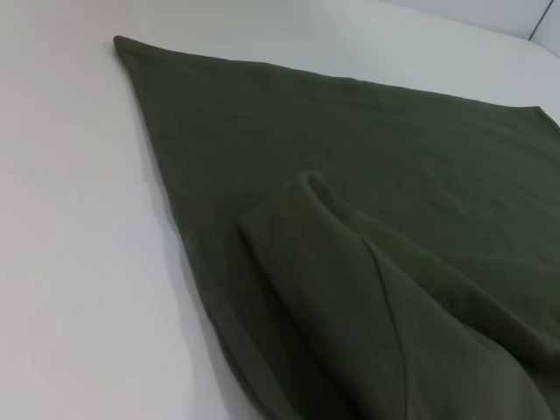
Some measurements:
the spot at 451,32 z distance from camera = 35.1 in
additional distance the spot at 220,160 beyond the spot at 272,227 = 2.3 in
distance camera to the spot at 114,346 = 8.7 in
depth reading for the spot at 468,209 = 16.3 in
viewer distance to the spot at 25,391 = 7.7 in
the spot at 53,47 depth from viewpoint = 16.4 in
